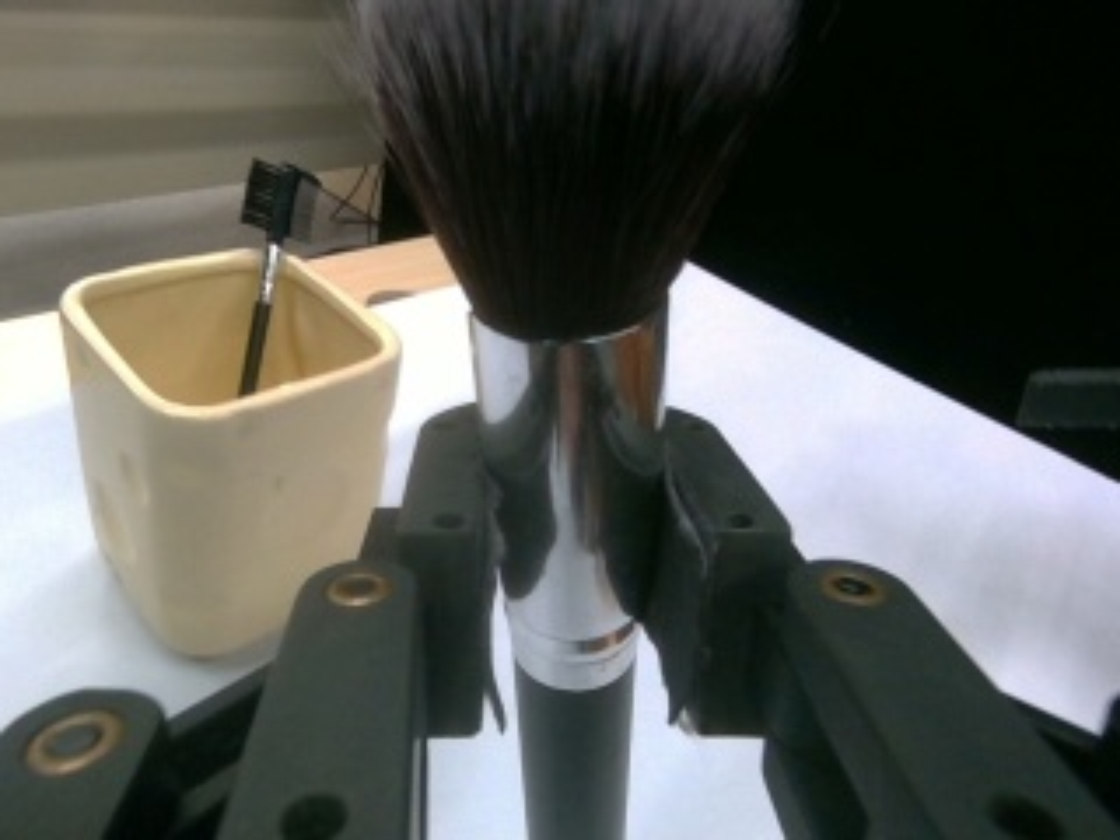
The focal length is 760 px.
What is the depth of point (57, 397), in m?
0.346
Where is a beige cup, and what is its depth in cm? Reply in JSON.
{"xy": [236, 481], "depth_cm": 20.8}
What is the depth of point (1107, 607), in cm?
38.0
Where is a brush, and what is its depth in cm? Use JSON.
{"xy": [565, 110], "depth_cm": 6.1}
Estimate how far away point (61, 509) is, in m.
0.295
